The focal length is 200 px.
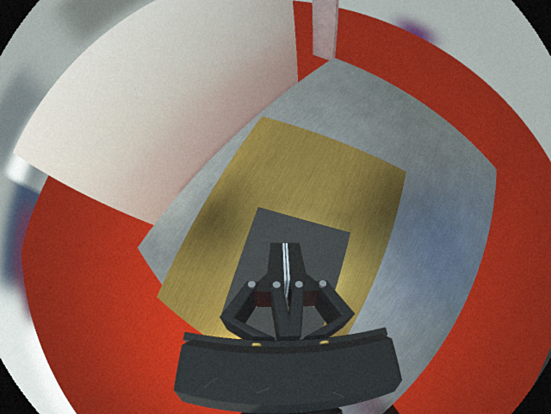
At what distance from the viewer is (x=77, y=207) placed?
1.49m

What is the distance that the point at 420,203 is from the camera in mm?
365

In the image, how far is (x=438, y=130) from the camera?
0.42 m

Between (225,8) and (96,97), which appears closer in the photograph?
(96,97)

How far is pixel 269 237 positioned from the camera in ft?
1.16

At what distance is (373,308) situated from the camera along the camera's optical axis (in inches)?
12.38

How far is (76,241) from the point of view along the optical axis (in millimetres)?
1339

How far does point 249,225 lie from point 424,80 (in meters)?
2.59

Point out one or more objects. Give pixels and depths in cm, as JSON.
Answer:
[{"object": "box", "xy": [316, 255], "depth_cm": 33.3}]

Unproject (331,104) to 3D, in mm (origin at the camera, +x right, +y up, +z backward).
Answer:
(155, 285, -480)

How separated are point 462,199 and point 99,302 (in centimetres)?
239.9

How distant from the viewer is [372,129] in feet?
1.44

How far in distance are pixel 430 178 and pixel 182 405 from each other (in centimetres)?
193.3

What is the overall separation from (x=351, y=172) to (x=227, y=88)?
0.48m

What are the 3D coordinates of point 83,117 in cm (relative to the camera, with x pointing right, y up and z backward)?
(-43.2, 20.0, -25.1)

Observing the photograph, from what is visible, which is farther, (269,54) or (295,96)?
(269,54)

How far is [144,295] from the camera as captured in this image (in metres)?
1.10

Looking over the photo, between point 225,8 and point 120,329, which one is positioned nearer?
point 225,8
